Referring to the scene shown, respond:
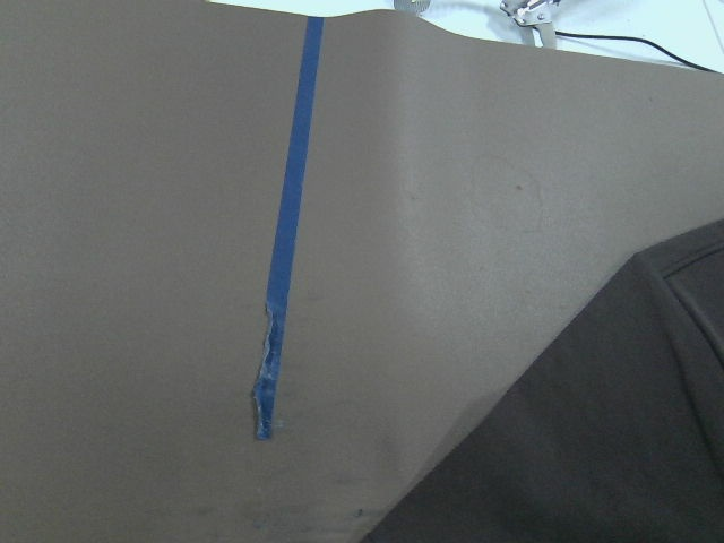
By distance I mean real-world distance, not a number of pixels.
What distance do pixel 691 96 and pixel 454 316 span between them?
235mm

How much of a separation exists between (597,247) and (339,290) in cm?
13.9

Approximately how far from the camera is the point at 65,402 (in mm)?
209

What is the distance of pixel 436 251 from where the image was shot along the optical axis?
0.262 m

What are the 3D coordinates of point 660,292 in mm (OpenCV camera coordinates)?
(151, 9, 267)

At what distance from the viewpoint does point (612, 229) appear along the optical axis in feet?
0.926

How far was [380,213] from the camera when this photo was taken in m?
0.269

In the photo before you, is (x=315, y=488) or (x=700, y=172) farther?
(x=700, y=172)

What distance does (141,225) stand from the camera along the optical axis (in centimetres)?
24.9

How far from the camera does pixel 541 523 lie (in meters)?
0.210

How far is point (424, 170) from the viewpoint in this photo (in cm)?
28.5

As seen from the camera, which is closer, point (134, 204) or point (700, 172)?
point (134, 204)

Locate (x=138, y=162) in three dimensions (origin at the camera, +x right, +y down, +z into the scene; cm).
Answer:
(-11.3, -5.7, 26.5)

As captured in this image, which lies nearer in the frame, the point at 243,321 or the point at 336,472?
the point at 336,472

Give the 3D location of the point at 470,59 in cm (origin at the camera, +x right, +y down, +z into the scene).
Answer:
(6.7, -13.4, 32.8)

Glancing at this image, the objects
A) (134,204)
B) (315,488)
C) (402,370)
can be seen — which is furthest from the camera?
(134,204)

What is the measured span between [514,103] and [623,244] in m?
0.106

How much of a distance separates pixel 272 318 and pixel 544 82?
22.7 centimetres

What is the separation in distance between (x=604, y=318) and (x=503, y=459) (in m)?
0.089

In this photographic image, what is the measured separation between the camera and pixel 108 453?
0.666 feet

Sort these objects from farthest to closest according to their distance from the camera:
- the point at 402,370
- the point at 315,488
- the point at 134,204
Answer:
the point at 134,204 → the point at 402,370 → the point at 315,488

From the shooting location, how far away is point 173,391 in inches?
8.52
